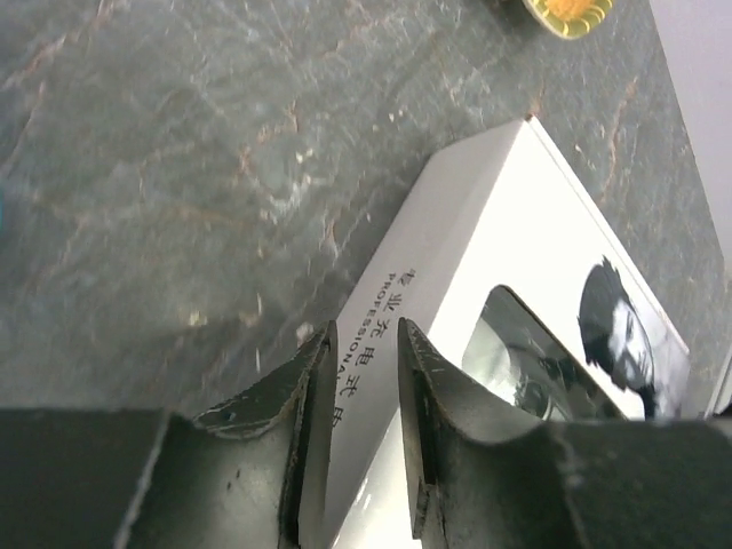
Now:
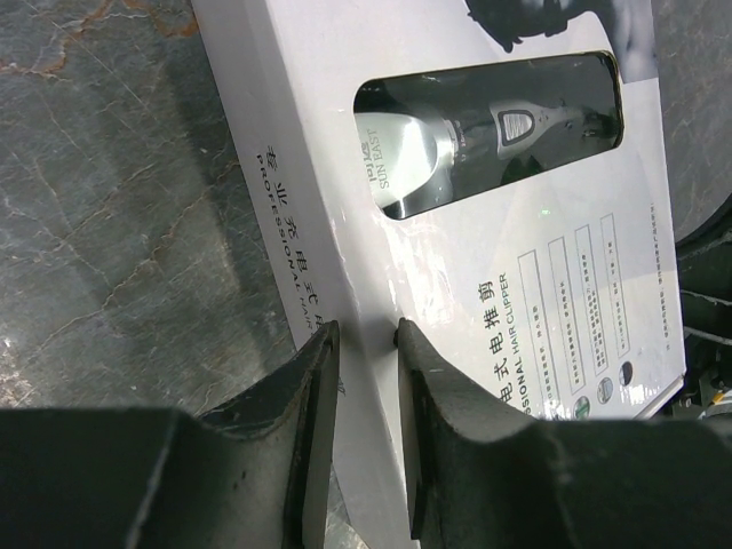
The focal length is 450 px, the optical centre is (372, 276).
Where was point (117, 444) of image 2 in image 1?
on the gripper
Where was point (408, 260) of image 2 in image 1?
out of view
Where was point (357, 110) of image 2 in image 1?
moved
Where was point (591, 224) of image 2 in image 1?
out of view
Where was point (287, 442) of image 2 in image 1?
on the gripper
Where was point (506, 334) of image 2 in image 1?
out of view
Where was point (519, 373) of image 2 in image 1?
out of view
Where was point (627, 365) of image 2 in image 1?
out of view
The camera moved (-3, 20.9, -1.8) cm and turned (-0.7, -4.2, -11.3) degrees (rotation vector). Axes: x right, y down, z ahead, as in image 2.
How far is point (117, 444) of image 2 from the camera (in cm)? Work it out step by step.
In image 1: it moves with the camera, so can't triangulate
Estimated depth ≈ 3.2 cm
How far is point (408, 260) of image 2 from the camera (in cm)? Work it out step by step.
In image 1: out of view, so can't triangulate
Estimated depth ≈ 14.9 cm
